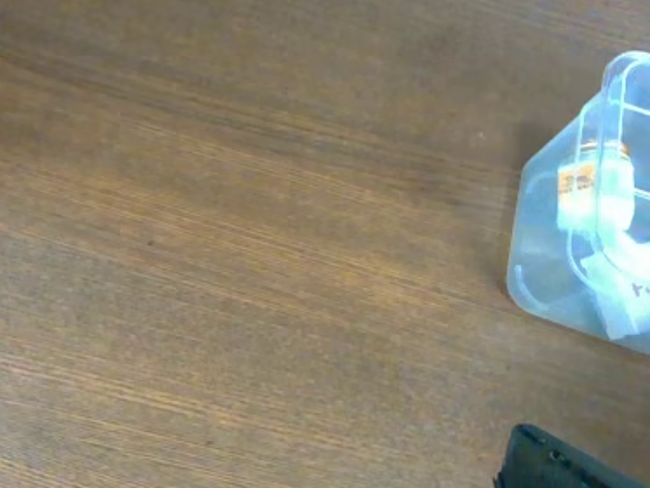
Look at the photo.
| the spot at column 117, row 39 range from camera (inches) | 14 |
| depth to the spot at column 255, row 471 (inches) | 12 |
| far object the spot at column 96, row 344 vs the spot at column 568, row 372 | spot at column 568, row 372 |
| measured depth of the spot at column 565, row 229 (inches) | 13 |
